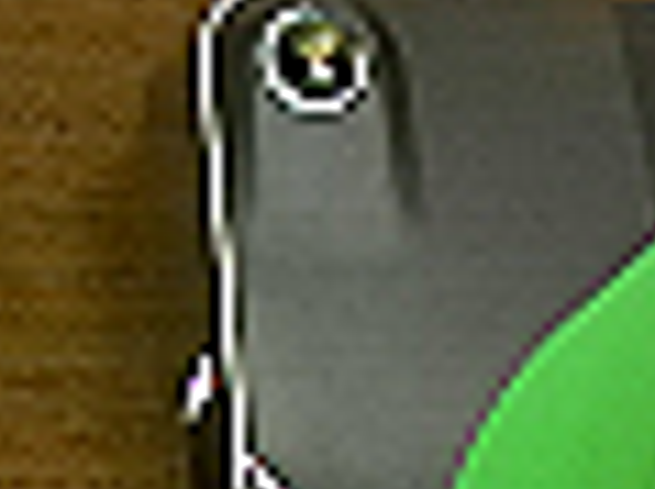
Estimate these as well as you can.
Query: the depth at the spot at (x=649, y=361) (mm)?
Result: Looks like 158 mm.
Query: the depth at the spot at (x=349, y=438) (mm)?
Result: Looks like 449 mm.
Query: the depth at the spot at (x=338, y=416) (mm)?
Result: Looks like 450 mm.
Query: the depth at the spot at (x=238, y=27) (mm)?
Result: Looks like 503 mm.
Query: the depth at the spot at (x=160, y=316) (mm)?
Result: Looks like 744 mm.
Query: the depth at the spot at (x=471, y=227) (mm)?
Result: Looks like 499 mm.
